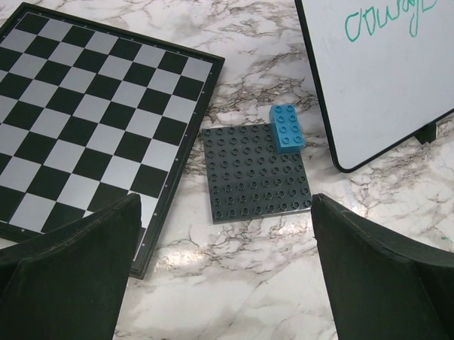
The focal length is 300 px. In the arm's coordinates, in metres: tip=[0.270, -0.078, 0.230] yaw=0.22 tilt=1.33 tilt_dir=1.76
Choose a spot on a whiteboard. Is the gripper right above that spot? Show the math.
Whiteboard: pixel (391, 43)
Where the gripper would land: (214, 260)
Gap right in the picture ≈ 0.203 m
Gap up in the picture ≈ 0.236 m
Picture right, in the arm's axes = (cos(yaw), sin(yaw)) = (cos(0.22), sin(0.22)) = (0.976, 0.218)
Picture up, in the arm's axes = (-sin(yaw), cos(yaw)) = (-0.218, 0.976)
Move = gap right * picture right + gap up * picture up = 0.203 * (0.976, 0.218) + 0.236 * (-0.218, 0.976) = (0.147, 0.275) m
New position = tip + move = (0.270, -0.078) + (0.147, 0.275) = (0.417, 0.197) m
Length of the move = sqrt(0.147^2 + 0.275^2) = 0.312 m
Lined up (within 0.02 m)? 0.312 >= 0.02, so no
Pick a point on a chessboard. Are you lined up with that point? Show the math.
Chessboard: pixel (102, 103)
Where the gripper would land: (214, 260)
Gap right in the picture ≈ -0.152 m
Gap up in the picture ≈ 0.191 m
Picture right, in the arm's axes = (cos(yaw), sin(yaw)) = (cos(0.22), sin(0.22)) = (0.976, 0.218)
Picture up, in the arm's axes = (-sin(yaw), cos(yaw)) = (-0.218, 0.976)
Move = gap right * picture right + gap up * picture up = -0.152 * (0.976, 0.218) + 0.191 * (-0.218, 0.976) = (-0.190, 0.153) m
New position = tip + move = (0.270, -0.078) + (-0.190, 0.153) = (0.080, 0.075) m
Length of the move = sqrt((-0.190)^2 + 0.153^2) = 0.244 m
Lined up (within 0.02 m)? 0.244 >= 0.02, so no
